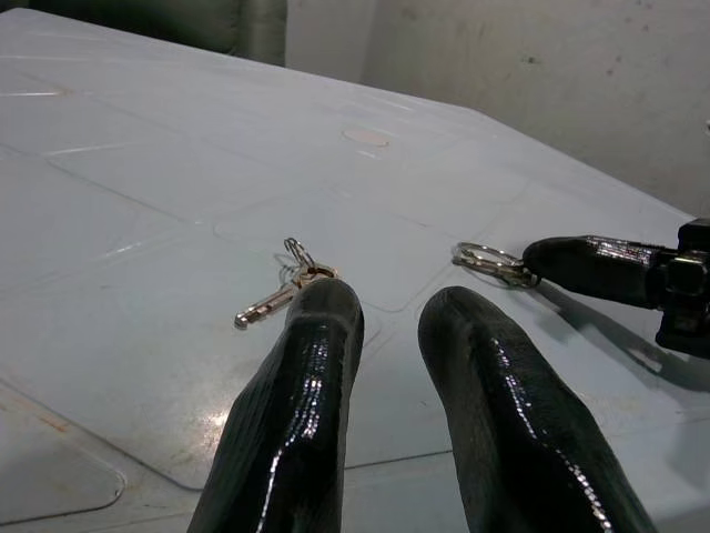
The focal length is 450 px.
Where along the depth axis is pixel (440, 116), counting from the camera in centimetres? Round it.
Answer:
78
What is the depth value of pixel (422, 268) in centimetres? Round it.
Answer:
24
If you measured from the camera, would pixel (463, 201) or pixel (117, 181) be closer?
Answer:
pixel (117, 181)
Camera distance of pixel (474, 318) in centimetres? Round it.
Answer:
8
